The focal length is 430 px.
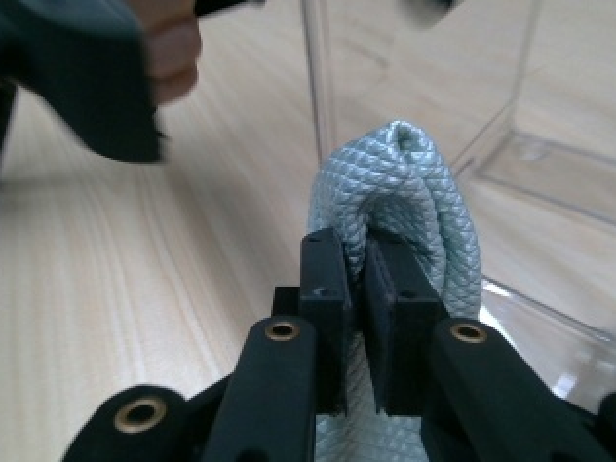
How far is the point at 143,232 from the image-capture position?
0.215 m

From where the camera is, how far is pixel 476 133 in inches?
9.21

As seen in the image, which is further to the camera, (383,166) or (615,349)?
(615,349)

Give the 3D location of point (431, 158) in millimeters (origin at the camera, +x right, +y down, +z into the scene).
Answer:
(28, -16, 95)

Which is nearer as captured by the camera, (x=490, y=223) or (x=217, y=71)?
(x=490, y=223)

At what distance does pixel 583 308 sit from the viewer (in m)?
0.155

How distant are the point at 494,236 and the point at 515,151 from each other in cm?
6.3

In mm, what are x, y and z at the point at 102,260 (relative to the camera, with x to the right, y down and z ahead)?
(-100, 14, 206)

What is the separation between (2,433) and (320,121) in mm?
215

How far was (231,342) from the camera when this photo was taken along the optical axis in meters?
0.165

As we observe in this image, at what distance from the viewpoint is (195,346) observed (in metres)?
0.166

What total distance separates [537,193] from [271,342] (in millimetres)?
176

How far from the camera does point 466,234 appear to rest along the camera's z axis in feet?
0.323

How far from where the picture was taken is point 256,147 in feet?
0.829

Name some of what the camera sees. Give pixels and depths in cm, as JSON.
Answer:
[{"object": "scaly cloth", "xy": [402, 174], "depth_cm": 9.1}, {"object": "organizer", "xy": [577, 123], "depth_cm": 22.8}]

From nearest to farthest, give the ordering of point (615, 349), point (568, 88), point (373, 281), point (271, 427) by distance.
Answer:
point (271, 427)
point (373, 281)
point (615, 349)
point (568, 88)

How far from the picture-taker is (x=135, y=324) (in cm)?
17.7

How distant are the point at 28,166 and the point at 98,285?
0.134m
